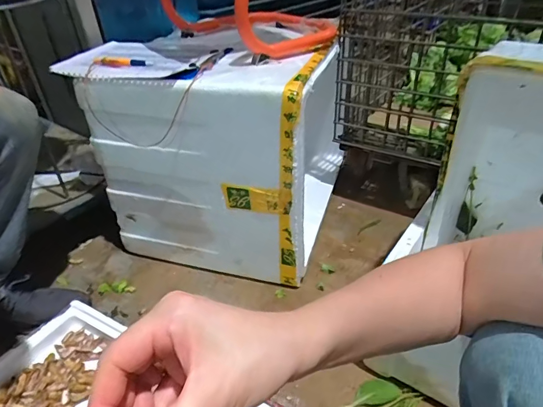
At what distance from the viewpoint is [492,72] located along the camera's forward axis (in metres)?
0.558

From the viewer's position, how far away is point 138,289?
0.894m

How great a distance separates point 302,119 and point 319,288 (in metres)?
0.387

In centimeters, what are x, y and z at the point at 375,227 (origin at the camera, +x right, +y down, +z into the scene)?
(27.1, 6.2, 104.2)

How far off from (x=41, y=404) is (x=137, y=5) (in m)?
0.939

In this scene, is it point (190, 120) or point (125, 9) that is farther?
point (125, 9)

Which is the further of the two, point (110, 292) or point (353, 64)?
point (353, 64)

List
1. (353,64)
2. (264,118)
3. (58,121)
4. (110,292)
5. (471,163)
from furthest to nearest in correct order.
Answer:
(58,121), (353,64), (110,292), (471,163), (264,118)

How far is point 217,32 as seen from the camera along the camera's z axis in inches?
38.12

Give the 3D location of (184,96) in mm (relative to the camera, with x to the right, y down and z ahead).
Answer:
(-151, -187, 699)

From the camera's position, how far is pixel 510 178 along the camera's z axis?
2.453 ft

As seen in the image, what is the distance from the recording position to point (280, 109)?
0.658 metres

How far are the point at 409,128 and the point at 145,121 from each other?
69.9 cm

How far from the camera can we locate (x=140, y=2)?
1.054 metres

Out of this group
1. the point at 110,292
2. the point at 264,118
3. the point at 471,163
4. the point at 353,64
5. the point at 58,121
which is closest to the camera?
the point at 264,118

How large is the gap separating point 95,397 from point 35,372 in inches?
24.01

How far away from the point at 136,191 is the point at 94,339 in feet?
1.001

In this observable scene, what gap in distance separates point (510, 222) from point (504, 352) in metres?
0.590

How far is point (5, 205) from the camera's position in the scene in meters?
0.716

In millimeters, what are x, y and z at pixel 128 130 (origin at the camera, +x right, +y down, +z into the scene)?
(-276, -141, 776)

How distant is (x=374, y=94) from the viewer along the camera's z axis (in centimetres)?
122.5

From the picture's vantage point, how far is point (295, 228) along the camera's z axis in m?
0.793

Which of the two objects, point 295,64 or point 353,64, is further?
point 353,64
